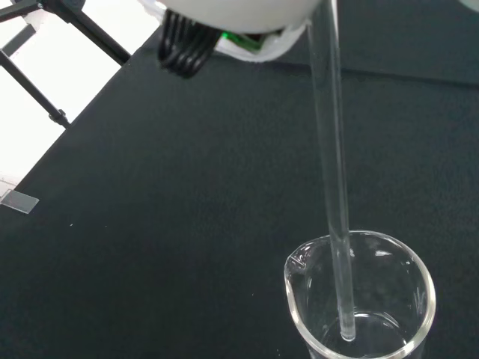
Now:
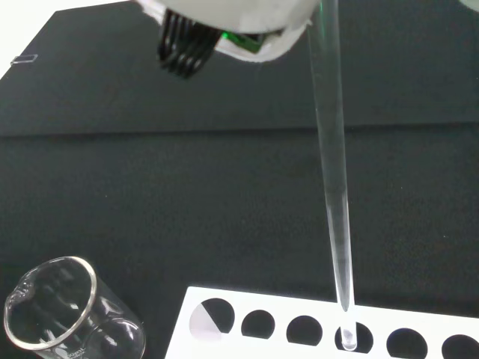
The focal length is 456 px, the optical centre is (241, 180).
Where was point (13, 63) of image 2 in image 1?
out of view
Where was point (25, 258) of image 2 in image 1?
[239, 203]
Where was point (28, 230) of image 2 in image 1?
[240, 170]
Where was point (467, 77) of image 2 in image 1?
out of view
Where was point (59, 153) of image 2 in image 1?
[273, 84]
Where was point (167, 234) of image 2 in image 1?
[434, 214]
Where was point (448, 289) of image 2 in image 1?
out of view
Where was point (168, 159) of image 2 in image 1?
[425, 114]
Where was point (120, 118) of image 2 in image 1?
[349, 52]
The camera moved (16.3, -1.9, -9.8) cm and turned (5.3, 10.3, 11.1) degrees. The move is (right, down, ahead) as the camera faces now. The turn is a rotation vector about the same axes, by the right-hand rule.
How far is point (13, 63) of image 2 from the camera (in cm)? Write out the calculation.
Same point in image 1: out of view, so can't triangulate
Estimated depth ≈ 77.9 cm
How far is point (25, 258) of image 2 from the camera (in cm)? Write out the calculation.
Same point in image 1: (239, 203)
Lens distortion: small
Without the rotation = (239, 203) rotated by (-5.3, -10.3, -11.1) degrees = (165, 254)
Shift in x = 165 − 25 = 140 px
Pixels from centre = 165 − 241 = -76 px
Depth = (focal length × move right − pixels from centre × move ahead) / shift = (456 × 16.3 − (-76) × (-9.8)) / 140 = (7432.8 − 744.8) / 140 = 6688 / 140 = 47.8 cm
